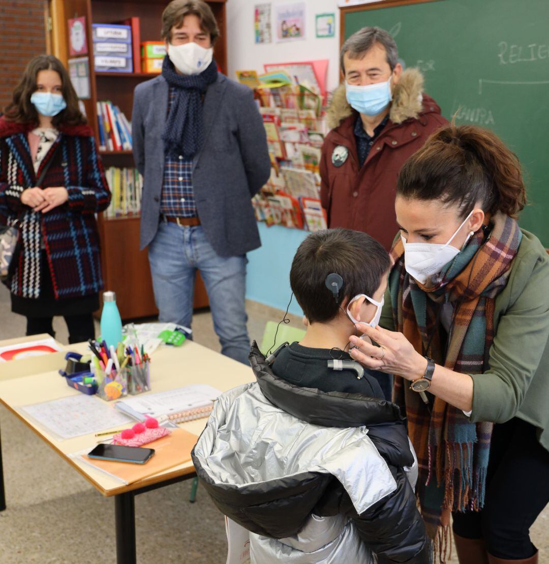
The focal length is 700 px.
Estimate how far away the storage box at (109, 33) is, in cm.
446.9
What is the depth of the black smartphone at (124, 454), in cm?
166.4
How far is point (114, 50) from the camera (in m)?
4.492
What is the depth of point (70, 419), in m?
1.898
